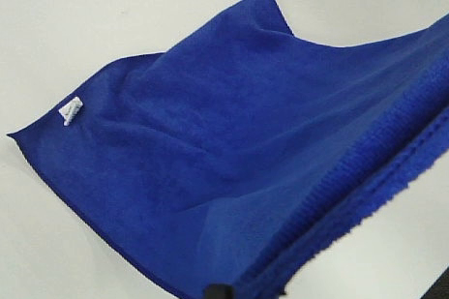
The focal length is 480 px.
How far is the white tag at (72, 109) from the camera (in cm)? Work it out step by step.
True size ≈ 2.5 cm
Edge pixels: (63, 117), (82, 102)
Size in the image = √((82 - 63)² + (117 - 102)²) = 24 px
Depth = focal length × true size / size in the image = 480 × 2.5 / 24 = 50.0 cm
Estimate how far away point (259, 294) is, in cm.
10.0
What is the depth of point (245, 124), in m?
0.493
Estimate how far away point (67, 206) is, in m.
0.484
